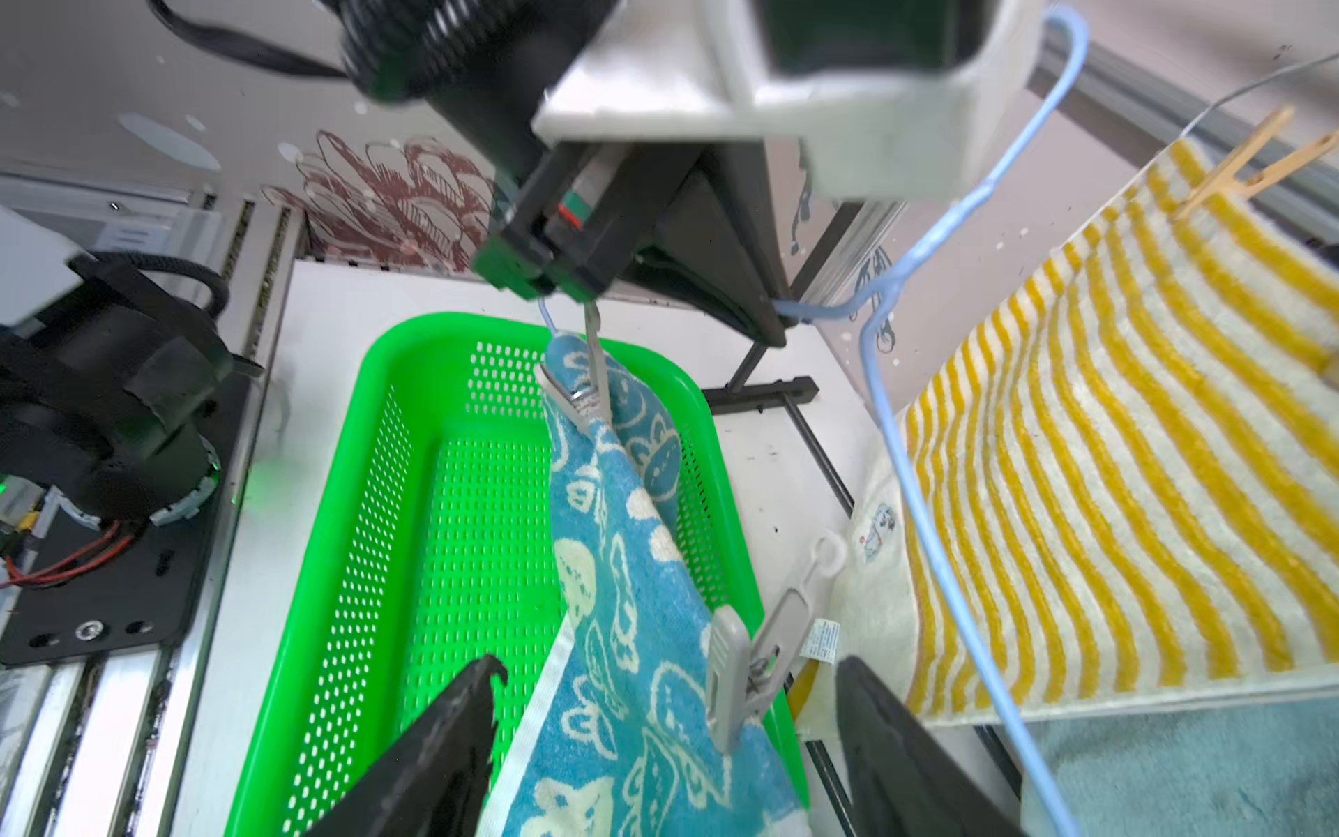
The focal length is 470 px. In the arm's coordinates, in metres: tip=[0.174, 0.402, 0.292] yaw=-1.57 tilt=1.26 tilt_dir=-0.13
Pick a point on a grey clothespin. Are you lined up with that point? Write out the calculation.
Grey clothespin: at (746, 667)
Going straight down, the gripper lands at: (492, 826)
Gap right in the picture ~ 0.036 m
Gap up in the picture ~ 0.016 m
Picture right, in the arm's axes = (cos(yaw), sin(yaw)) = (cos(-1.57), sin(-1.57)) = (0.001, -1.000)
Picture up, in the arm's axes = (-sin(yaw), cos(yaw)) = (1.000, 0.001)
Move = gap right * picture right + gap up * picture up = 0.036 * (0.001, -1.000) + 0.016 * (1.000, 0.001) = (0.016, -0.036) m
New position = tip + move = (0.174, 0.402) + (0.016, -0.036) = (0.190, 0.366) m
Distance to move = sqrt(0.016**2 + (-0.036)**2) = 0.039 m
Lined up (within 0.02 m)? 0.039 >= 0.02, so no
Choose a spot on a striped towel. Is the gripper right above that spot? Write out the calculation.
Striped towel: at (1123, 434)
Going straight down, the gripper lands at: (492, 826)
Gap right in the picture ~ 0.240 m
Gap up in the picture ~ 0.132 m
Picture right, in the arm's axes = (cos(yaw), sin(yaw)) = (cos(-1.57), sin(-1.57)) = (0.001, -1.000)
Picture up, in the arm's axes = (-sin(yaw), cos(yaw)) = (1.000, 0.001)
Move = gap right * picture right + gap up * picture up = 0.240 * (0.001, -1.000) + 0.132 * (1.000, 0.001) = (0.132, -0.240) m
New position = tip + move = (0.174, 0.402) + (0.132, -0.240) = (0.306, 0.162) m
Distance to move = sqrt(0.132**2 + (-0.240)**2) = 0.274 m
Lined up (within 0.02 m)? 0.274 >= 0.02, so no
